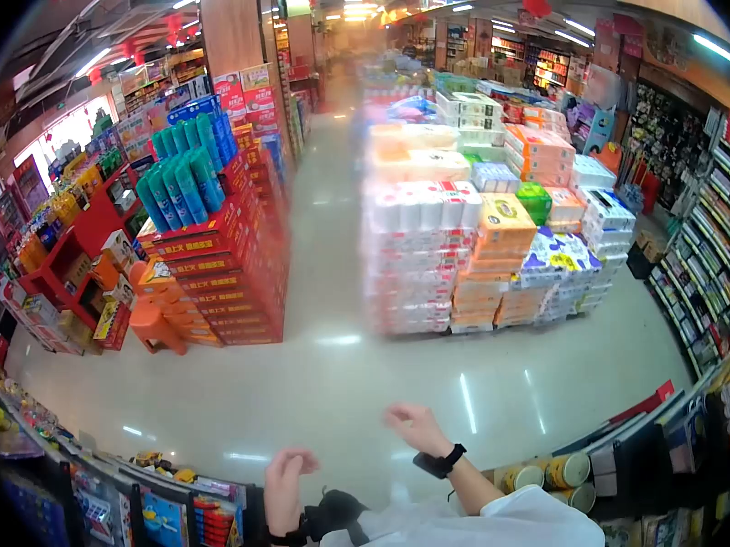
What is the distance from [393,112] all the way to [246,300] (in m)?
1.737

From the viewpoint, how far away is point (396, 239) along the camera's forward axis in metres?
1.119

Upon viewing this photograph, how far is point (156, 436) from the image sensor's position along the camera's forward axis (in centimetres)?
117.0

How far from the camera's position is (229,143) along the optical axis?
3.732ft

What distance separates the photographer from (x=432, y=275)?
1256mm

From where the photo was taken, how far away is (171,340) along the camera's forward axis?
1.615 meters

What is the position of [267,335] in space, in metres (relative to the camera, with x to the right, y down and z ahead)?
(-0.619, 0.391, 1.670)

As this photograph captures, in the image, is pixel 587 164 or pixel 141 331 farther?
pixel 141 331

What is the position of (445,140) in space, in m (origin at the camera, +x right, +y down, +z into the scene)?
(0.376, -0.636, 1.187)

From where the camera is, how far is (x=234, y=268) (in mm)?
1182

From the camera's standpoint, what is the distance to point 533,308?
1.473 metres

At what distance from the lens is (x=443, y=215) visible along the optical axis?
1.067 m

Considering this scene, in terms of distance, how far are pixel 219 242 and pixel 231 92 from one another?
168.5 centimetres

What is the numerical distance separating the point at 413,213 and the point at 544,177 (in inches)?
38.50

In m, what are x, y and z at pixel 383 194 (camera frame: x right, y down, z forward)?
(0.069, -0.310, 1.062)

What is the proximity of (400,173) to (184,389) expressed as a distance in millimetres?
1899

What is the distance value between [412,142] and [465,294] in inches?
31.14

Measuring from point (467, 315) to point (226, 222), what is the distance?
1340 mm

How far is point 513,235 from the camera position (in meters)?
1.069
